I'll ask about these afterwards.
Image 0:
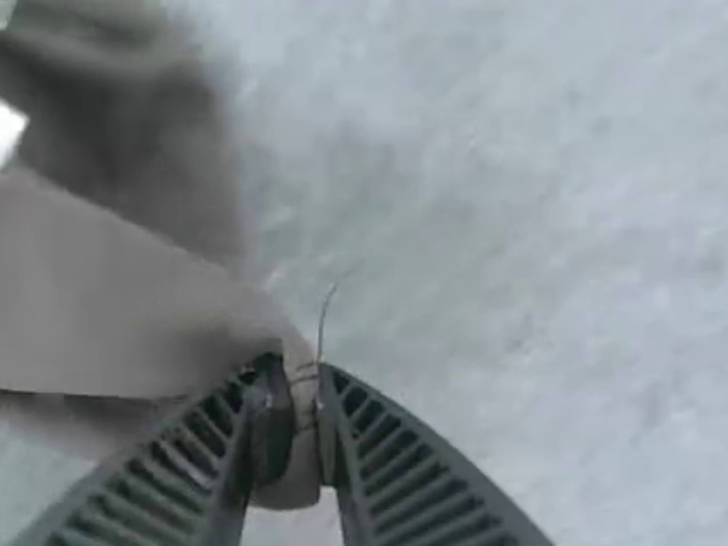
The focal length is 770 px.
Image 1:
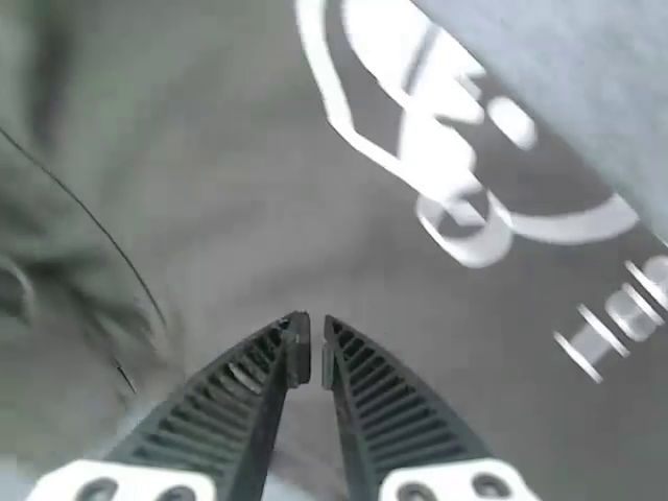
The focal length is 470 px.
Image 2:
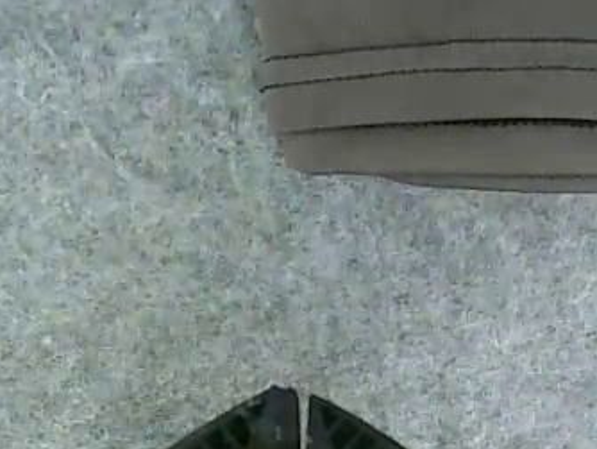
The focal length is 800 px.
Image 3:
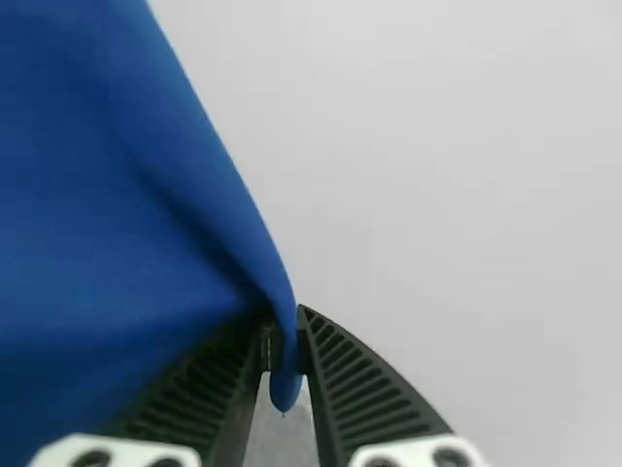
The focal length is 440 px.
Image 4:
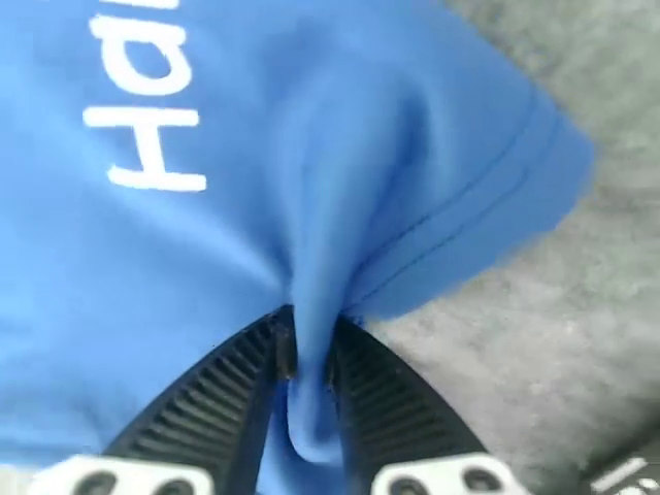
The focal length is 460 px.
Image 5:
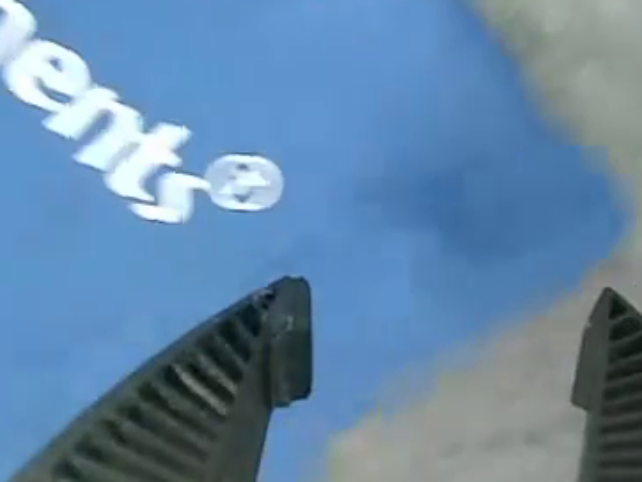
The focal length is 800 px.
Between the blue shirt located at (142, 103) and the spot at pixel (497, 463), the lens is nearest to the blue shirt located at (142, 103).
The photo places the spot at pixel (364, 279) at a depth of 20.3 cm.
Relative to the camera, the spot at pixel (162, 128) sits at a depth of 18.8 cm.
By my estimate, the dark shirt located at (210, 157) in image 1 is 16.5 cm from the camera.
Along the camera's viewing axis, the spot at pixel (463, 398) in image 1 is 18.8 cm out.
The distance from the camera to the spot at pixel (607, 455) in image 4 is 15.6 cm.
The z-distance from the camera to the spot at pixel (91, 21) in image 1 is 15.4 cm.
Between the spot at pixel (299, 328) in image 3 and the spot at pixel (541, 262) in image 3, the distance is 20.2 cm.
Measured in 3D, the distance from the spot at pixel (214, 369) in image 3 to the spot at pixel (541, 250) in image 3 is 23.1 cm.
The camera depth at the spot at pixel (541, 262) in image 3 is 26.6 cm.
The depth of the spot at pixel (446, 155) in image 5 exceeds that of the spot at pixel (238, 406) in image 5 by 8.9 cm.
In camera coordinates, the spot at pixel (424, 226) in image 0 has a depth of 28.1 cm.
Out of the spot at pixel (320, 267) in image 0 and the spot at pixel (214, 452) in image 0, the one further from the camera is the spot at pixel (320, 267) in image 0.
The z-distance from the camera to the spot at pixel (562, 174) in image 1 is 17.2 cm.
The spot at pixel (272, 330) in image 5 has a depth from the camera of 12.2 cm.
